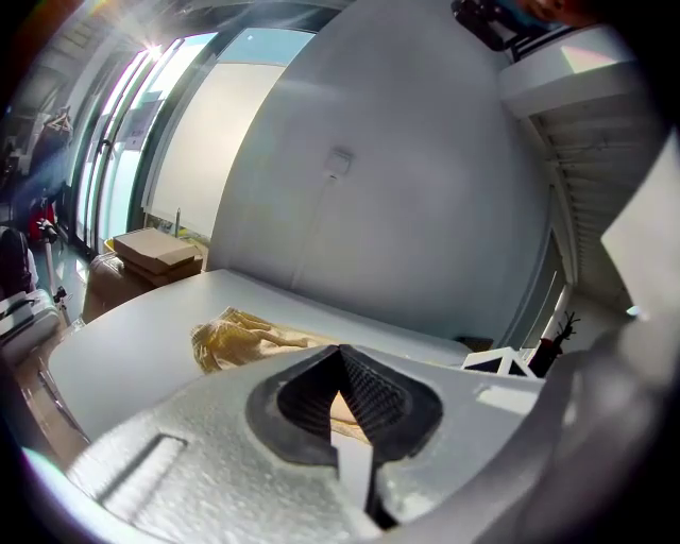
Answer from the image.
**Between point 221,255 and point 435,315, which is nearer the lens? Reply in plain English.**
Pretty sure it's point 221,255.

**Which sits closer to the camera, point 336,191 or point 408,253, in this frame? Reply in plain English.**
Point 336,191, I think.

**What is the direct line distance between point 443,227 and point 336,191? Reply in plain English.**
Straight line: 0.520 m.

